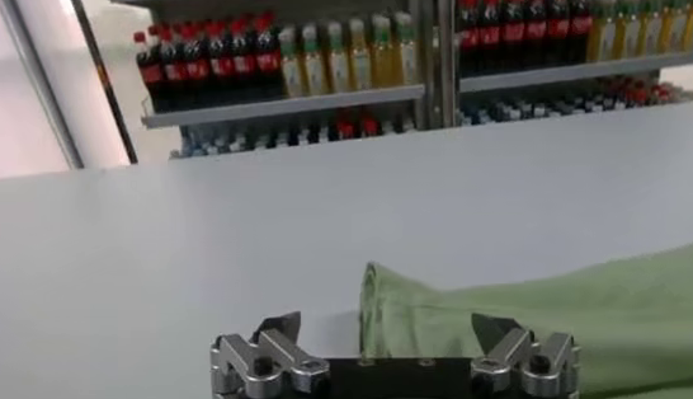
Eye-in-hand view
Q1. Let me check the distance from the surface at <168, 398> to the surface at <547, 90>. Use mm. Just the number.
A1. 1648

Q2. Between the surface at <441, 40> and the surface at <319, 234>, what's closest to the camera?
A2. surface at <319, 234>

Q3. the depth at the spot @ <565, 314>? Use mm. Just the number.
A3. 281

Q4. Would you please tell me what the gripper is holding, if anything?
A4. The gripper doesn't appear to be holding anything, as its jaws are wide open.

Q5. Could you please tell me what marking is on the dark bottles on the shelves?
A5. Red labels with white lettering

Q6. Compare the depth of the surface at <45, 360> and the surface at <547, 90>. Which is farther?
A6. surface at <547, 90>

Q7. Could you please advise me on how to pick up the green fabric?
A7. Gently pinch a raised fold or edge of the fabric and lift it slowly so that it doesn't snag.

